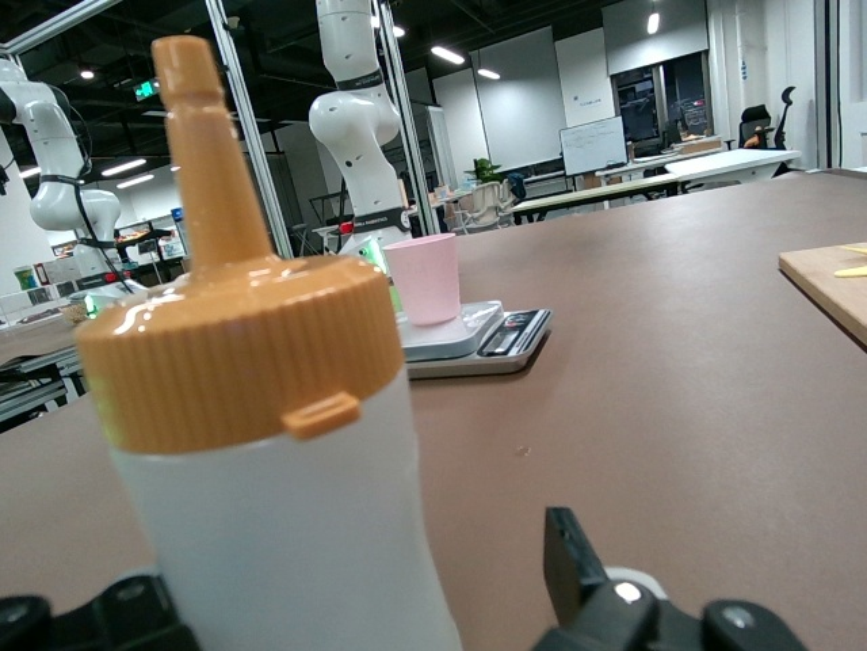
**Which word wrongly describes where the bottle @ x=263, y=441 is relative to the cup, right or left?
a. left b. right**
b.

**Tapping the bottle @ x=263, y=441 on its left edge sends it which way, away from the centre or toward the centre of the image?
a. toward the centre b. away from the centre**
a.

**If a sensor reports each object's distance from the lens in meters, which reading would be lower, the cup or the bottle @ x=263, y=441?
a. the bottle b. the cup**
a.

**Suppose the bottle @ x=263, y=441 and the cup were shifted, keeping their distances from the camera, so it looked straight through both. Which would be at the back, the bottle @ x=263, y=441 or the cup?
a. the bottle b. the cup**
b.

